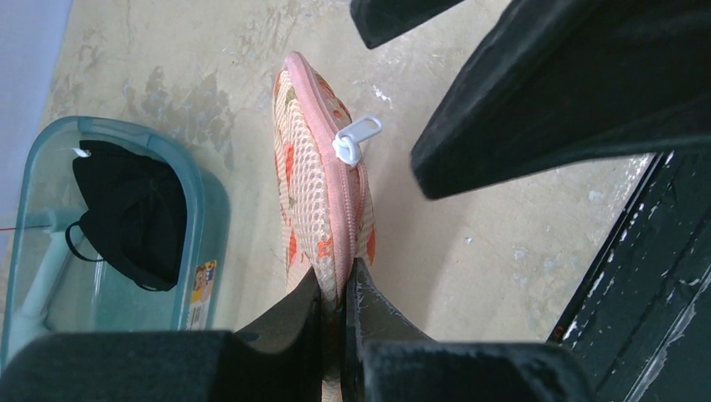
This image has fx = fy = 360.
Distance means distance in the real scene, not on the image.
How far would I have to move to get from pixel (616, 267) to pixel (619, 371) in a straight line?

3.3 inches

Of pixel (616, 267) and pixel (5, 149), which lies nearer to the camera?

pixel (616, 267)

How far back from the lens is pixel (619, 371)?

11.4 inches

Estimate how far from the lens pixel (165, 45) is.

17.2 inches

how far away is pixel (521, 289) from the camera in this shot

12.5 inches

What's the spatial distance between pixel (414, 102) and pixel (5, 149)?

23.9 inches

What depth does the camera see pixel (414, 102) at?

13.5 inches

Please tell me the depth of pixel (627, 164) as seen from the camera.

11.3 inches

